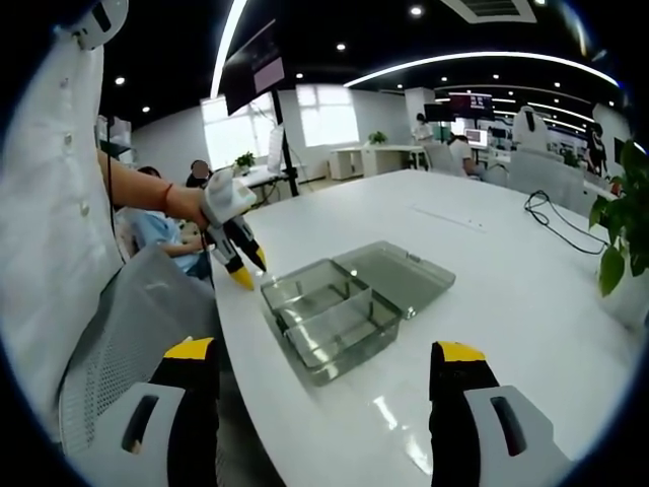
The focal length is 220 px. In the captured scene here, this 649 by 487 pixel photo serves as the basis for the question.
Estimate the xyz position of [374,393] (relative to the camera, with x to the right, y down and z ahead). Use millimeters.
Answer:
(50, 145, 175)

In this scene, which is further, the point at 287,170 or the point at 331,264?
the point at 287,170

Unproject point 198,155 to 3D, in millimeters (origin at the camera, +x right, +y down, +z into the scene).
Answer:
(-2857, -2083, 3912)

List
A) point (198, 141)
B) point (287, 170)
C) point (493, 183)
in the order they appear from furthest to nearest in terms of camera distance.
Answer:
point (198, 141) > point (493, 183) > point (287, 170)

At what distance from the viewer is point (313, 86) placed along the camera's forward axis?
4.359m

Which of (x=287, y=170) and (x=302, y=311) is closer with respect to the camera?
(x=302, y=311)

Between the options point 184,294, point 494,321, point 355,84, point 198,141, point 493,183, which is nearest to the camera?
point 494,321

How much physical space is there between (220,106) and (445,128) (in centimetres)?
468.8

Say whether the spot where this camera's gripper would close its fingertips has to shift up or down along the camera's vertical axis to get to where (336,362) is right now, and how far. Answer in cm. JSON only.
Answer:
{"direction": "down", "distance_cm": 4.4}

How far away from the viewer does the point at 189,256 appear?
3.453ft

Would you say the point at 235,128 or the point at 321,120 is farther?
the point at 321,120

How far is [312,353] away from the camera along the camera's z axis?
9.10 inches

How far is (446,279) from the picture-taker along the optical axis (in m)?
0.269

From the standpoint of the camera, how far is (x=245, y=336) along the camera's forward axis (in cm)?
26.6

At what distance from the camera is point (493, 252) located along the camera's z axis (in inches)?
13.39

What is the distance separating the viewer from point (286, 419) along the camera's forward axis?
159mm

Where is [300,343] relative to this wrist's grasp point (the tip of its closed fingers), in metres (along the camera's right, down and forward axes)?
(-0.032, 0.048, 0.103)

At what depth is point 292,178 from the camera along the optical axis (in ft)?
3.529

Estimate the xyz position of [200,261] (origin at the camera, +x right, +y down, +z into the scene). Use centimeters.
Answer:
(-69.6, 7.4, 105.5)

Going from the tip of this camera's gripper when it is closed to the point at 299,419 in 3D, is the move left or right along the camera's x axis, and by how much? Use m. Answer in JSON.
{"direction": "left", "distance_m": 0.028}

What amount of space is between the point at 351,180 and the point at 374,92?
3.093 metres

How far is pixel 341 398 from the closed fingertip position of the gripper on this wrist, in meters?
0.103

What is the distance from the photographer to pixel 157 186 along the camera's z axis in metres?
0.270

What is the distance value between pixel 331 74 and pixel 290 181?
16.626 ft

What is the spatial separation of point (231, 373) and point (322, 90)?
6.010 metres

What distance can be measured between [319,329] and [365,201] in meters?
0.574

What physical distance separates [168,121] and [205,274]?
4.763 metres
